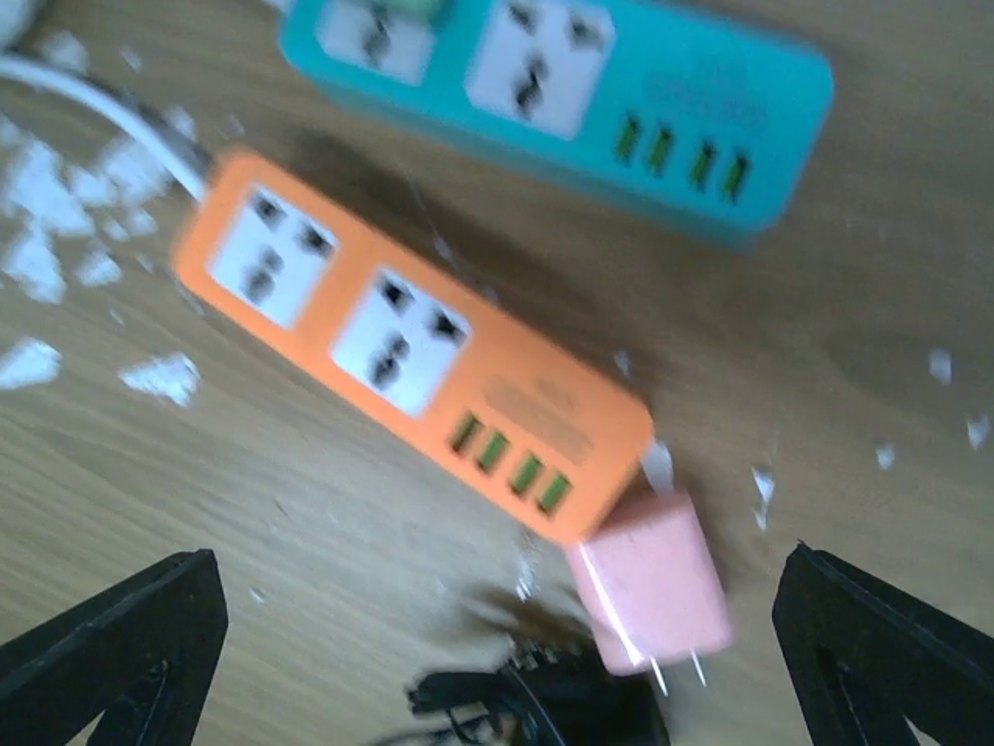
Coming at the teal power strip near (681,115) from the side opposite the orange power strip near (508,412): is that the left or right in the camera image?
right
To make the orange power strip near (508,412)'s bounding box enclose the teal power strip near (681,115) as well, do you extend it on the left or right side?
right
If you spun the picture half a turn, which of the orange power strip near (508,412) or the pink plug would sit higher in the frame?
the pink plug
